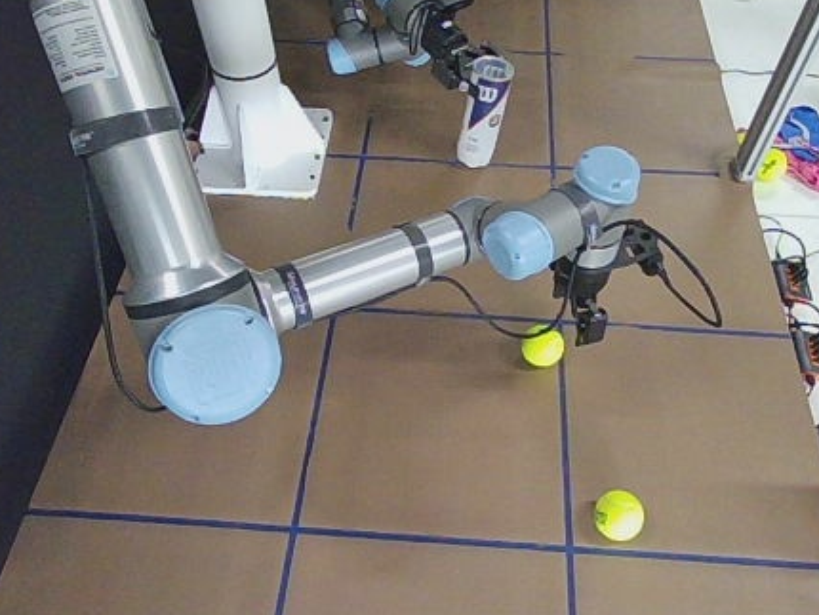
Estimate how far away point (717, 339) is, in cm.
121.2
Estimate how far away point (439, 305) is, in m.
1.256
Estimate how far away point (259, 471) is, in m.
1.070
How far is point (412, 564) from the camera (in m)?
0.993
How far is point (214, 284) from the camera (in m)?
0.624
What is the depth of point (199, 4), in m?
1.172
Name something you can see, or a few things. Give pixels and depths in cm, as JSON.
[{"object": "spare tennis balls on desk", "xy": [772, 168], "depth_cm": 155.3}, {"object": "blue cloth", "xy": [804, 130], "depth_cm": 167.1}]
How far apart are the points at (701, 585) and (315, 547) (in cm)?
54.5
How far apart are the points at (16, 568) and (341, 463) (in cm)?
47.5
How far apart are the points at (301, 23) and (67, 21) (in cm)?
132.2
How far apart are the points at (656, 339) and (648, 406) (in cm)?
13.9
